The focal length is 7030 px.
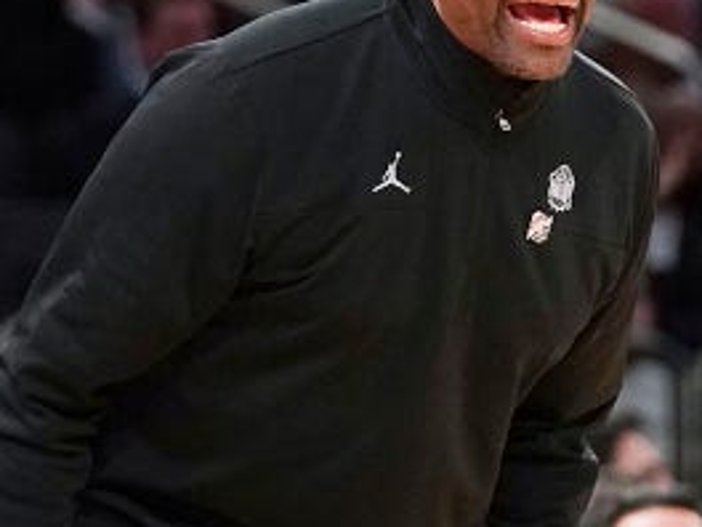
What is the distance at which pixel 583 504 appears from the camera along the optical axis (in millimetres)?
7752

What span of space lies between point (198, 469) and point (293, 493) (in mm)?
104

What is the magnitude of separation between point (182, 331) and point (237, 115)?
22 cm

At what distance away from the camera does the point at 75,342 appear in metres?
6.98

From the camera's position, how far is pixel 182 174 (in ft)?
22.8

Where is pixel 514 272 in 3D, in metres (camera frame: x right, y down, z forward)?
(0.17, 0.01, 7.18)

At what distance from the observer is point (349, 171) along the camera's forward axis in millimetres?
7055

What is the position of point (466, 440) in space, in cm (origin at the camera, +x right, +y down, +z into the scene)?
(12, 18, 725)

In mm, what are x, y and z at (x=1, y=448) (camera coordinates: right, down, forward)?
(-351, 186, 7064)

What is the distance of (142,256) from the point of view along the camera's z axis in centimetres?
692

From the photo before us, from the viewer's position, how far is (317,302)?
706cm

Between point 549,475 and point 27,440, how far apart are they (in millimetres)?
837

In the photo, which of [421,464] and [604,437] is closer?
[421,464]

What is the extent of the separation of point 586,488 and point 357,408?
27.2 inches

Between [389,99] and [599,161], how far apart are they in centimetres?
34

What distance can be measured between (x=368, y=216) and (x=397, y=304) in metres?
0.10

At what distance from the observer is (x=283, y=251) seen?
278 inches

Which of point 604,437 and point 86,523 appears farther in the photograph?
point 604,437

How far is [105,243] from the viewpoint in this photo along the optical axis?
6.96 meters

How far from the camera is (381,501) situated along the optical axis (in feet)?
23.5
